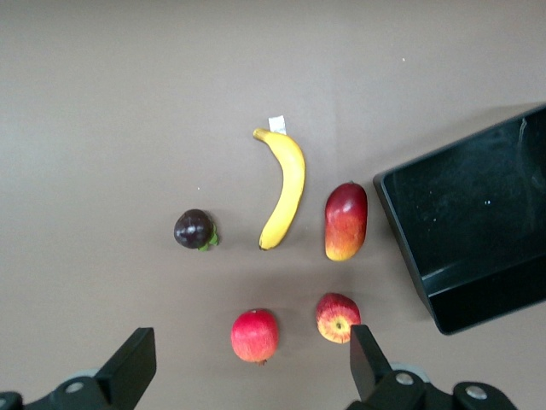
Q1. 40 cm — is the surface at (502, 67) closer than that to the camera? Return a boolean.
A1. False

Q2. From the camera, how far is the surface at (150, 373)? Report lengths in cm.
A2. 14.5 cm

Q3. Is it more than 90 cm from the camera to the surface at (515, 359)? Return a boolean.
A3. False

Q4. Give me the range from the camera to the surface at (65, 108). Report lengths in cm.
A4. 54.1 cm

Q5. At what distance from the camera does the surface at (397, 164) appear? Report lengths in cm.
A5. 51.6 cm

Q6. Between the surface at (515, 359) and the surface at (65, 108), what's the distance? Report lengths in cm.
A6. 85.3 cm

